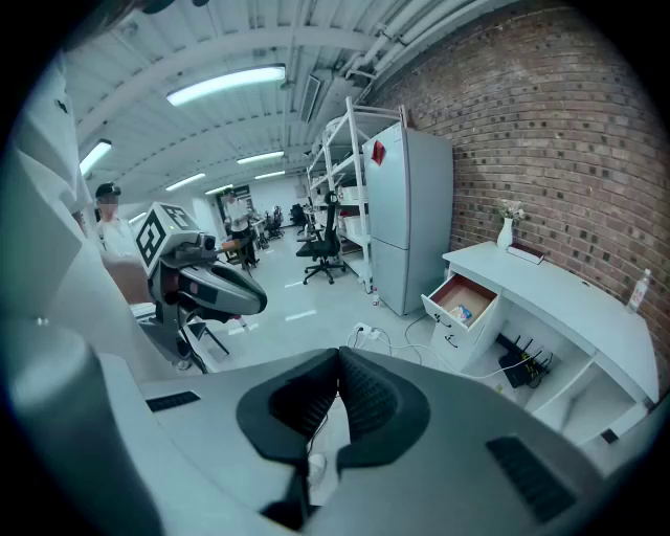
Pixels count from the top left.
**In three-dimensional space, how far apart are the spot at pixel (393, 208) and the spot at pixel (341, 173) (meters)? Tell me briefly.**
1.30 metres

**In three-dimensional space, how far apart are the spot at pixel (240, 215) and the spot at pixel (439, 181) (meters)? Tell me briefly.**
2.79 metres

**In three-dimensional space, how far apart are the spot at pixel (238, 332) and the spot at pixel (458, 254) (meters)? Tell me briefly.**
2.16 metres

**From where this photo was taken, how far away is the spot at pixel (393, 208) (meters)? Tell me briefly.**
1.17 metres, roughly.

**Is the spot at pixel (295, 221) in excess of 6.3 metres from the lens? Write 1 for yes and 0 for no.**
0

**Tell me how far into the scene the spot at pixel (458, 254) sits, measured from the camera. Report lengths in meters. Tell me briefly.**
Approximately 0.83 metres.

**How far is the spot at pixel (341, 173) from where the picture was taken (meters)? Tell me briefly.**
Somewhere near 2.05 metres.

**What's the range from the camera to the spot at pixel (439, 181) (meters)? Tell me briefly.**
1.04 metres.

